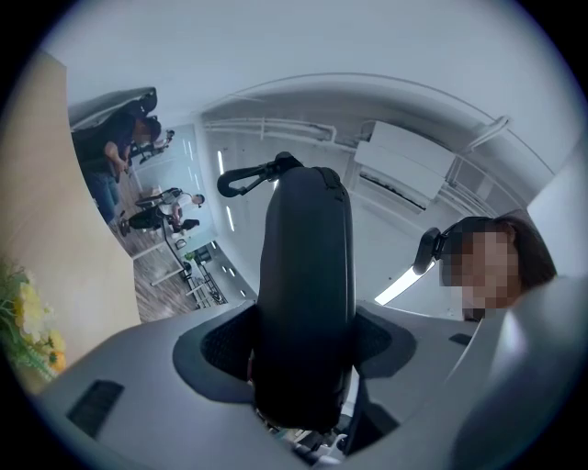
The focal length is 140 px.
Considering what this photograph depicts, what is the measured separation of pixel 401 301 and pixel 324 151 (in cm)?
330.1

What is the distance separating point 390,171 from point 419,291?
2200 millimetres

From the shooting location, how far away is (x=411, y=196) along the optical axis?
1252 millimetres

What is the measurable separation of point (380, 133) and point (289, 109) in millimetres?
1944

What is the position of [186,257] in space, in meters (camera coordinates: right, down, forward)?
(-2.059, 0.466, 2.206)

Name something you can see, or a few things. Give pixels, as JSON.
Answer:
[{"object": "black clip", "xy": [247, 177]}, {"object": "case", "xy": [305, 275]}]

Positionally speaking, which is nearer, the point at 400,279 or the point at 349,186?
the point at 400,279

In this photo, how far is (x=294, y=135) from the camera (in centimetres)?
176.5

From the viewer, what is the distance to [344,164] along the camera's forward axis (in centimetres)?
222.6

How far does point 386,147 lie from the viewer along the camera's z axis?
1.17 m

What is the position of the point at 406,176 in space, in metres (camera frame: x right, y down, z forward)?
(1.145, -0.581, 1.160)

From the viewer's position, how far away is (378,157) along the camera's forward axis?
1.27 m

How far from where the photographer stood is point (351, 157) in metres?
1.98

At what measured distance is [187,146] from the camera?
350.0 cm

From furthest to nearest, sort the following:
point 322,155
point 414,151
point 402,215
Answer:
1. point 322,155
2. point 402,215
3. point 414,151

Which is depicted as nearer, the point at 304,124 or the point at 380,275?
the point at 304,124

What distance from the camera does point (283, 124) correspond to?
1.76m

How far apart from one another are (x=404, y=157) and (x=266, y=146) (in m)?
3.33
